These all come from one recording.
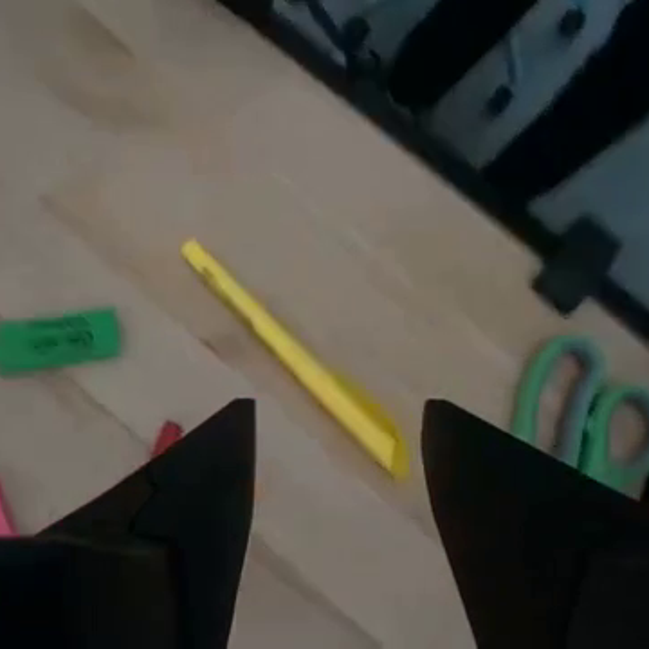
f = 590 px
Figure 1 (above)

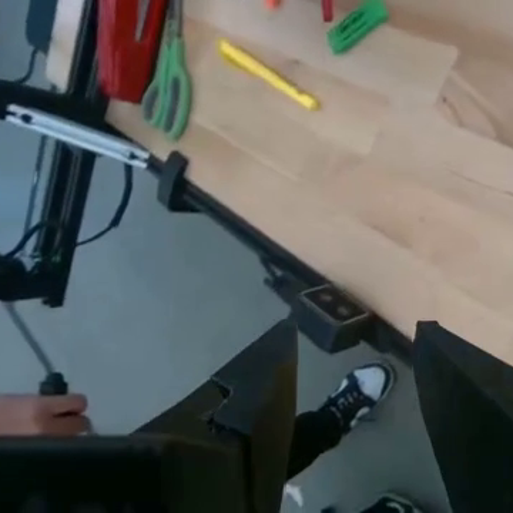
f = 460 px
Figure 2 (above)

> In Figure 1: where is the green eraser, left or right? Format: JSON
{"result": "left"}
